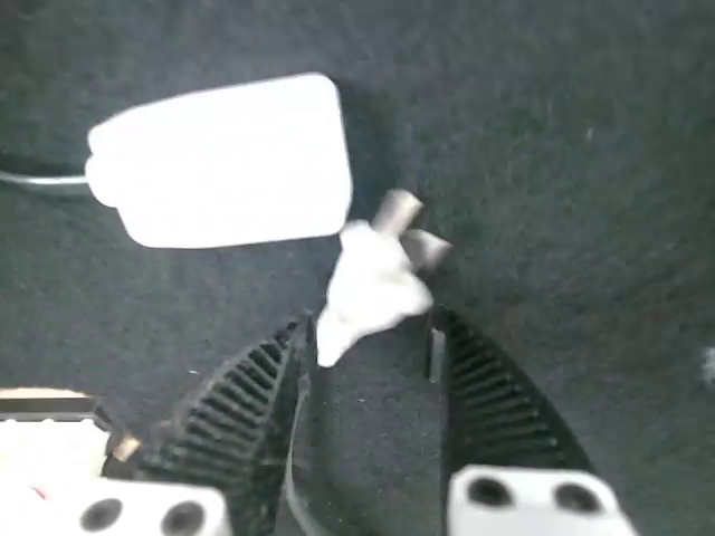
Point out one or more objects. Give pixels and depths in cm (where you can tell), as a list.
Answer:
- outlet socket [223,162]: 10.0 cm
- white two-prong plug [374,285]

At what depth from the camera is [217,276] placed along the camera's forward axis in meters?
0.135

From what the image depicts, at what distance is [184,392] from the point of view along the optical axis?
15.7 cm

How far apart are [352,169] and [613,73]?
0.056 meters

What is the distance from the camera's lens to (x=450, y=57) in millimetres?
102

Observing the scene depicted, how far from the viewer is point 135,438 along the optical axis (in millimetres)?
170

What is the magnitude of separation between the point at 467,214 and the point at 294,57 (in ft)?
0.170

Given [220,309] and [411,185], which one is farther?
[220,309]

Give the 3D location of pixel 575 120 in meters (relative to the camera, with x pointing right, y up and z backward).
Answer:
(0.047, 0.029, -0.106)

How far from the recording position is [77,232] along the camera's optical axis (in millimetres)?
132

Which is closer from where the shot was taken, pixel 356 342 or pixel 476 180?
pixel 476 180

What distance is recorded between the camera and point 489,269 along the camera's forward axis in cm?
12.6

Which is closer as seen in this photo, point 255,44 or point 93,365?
point 255,44

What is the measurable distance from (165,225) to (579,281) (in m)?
0.097

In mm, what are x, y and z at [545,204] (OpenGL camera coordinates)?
(44, 13, -116)

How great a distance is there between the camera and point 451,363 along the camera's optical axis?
11.0 cm

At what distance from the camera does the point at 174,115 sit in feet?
0.331

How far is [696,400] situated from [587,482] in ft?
0.287
